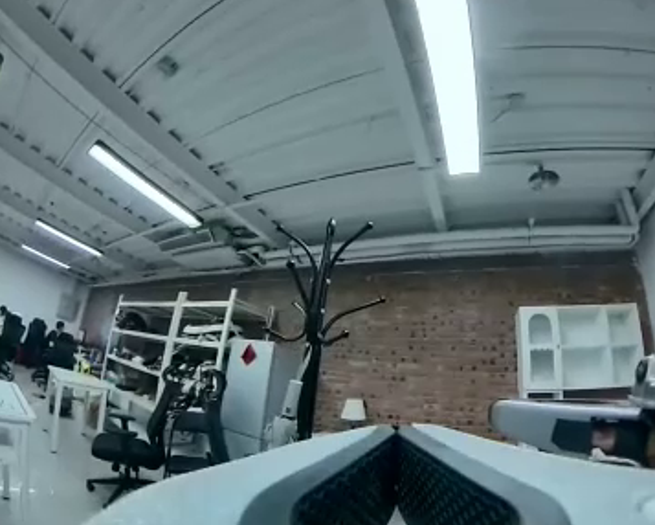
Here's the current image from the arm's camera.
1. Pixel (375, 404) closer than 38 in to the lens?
No.
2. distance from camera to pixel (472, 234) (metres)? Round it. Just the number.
2.15
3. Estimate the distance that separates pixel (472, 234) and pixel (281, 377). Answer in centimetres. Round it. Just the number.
217
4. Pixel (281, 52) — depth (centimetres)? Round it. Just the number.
149
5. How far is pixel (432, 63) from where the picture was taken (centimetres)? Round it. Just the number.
104
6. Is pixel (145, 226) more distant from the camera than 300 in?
No.
